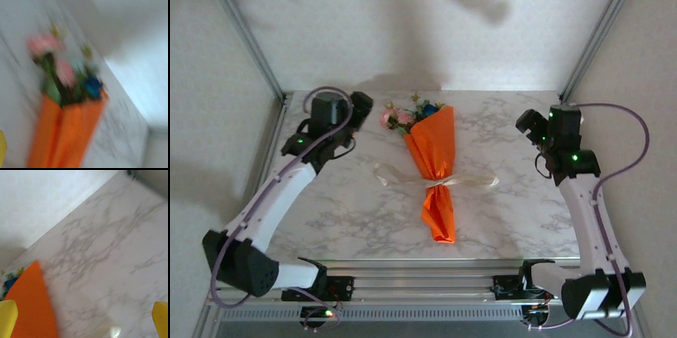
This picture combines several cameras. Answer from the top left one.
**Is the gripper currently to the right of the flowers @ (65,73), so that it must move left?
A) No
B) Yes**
B

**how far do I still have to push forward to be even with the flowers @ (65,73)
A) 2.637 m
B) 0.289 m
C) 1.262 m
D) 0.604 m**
B

